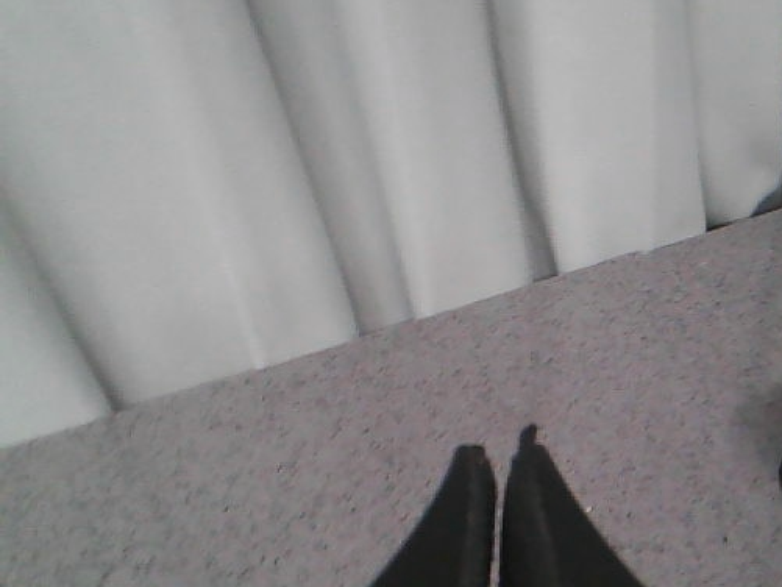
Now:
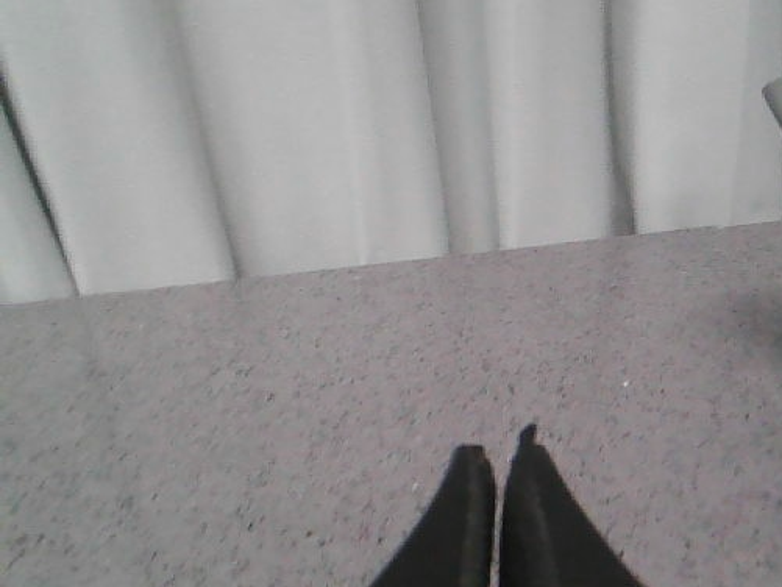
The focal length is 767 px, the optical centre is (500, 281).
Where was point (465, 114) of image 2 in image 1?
[353, 179]
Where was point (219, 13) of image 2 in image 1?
[22, 115]
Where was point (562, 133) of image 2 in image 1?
[467, 184]
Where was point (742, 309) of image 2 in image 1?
[690, 374]
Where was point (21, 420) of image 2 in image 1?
out of view
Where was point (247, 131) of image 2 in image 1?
[88, 244]
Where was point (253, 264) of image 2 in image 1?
[127, 385]
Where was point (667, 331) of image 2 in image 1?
[618, 420]
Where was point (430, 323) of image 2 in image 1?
[353, 452]
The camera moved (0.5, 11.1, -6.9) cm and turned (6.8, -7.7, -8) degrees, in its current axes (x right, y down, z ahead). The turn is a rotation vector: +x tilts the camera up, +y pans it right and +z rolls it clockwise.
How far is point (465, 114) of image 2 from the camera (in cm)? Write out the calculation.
Same point in image 1: (353, 179)
Lens distortion: small
Corrected for the turn = (353, 179) rotated by (-6.8, 7.7, 8) degrees = (467, 259)
Parallax in y = 259 − 114 = 145 px
Pixels from centre = 259 − 281 = -22 px
Depth = (focal length × move down − pixels from centre × move ahead) ÷ parallax = (767 × 11.1 − (-22) × (-6.9)) ÷ 145 = (8513.7 − 151.8) ÷ 145 = 8361.9 ÷ 145 = 57.7 cm
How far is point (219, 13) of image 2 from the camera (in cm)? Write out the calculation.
Same point in image 1: (22, 115)
Lens distortion: small
Corrected for the turn = (22, 115) rotated by (-6.8, 7.7, 8) degrees = (182, 164)
Parallax in y = 164 − 13 = 151 px
Pixels from centre = 164 − 281 = -117 px
Depth = (focal length × move down − pixels from centre × move ahead) ÷ parallax = (767 × 11.1 − (-117) × (-6.9)) ÷ 151 = (8513.7 − 807.3) ÷ 151 = 7706.4 ÷ 151 = 51.0 cm
